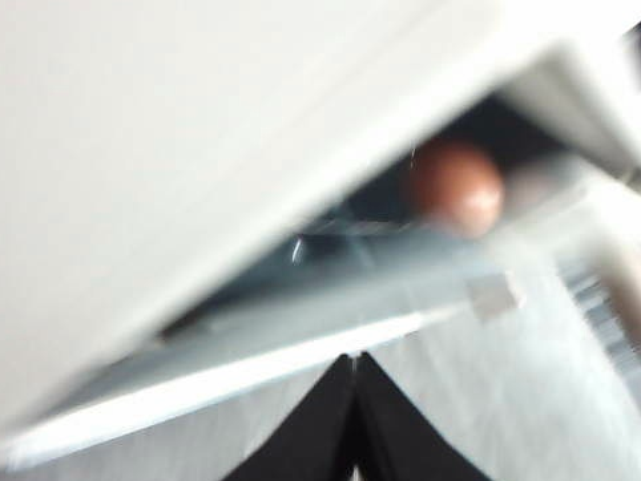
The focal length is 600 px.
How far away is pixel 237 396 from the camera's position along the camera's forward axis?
293mm

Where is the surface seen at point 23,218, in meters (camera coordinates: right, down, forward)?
(-0.060, -0.005, 0.128)

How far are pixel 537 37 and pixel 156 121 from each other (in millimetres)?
64

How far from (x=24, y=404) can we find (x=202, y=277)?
0.220ft

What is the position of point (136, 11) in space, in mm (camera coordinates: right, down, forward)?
(-32, -41, 108)

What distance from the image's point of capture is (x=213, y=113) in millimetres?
99

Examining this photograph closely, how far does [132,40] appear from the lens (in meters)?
0.109

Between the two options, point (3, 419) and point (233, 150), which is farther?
point (3, 419)

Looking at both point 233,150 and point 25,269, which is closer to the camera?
point 233,150

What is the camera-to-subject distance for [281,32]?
0.299 ft

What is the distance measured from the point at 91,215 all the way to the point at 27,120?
0.089 feet

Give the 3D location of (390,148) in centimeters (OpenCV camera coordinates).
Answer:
(1.1, -1.4, 9.3)

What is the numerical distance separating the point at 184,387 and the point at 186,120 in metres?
0.146

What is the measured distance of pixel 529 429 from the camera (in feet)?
1.773

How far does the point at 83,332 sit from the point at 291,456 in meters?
0.059

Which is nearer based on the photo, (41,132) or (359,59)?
(359,59)

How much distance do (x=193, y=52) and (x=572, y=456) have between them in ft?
1.978

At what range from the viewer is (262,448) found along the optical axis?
0.287ft

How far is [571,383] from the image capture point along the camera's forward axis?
707mm

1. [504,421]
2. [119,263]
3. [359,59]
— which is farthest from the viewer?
[504,421]

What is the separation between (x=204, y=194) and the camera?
0.332 feet

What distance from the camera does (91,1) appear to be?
0.115m

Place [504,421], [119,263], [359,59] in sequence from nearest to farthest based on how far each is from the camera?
[359,59]
[119,263]
[504,421]
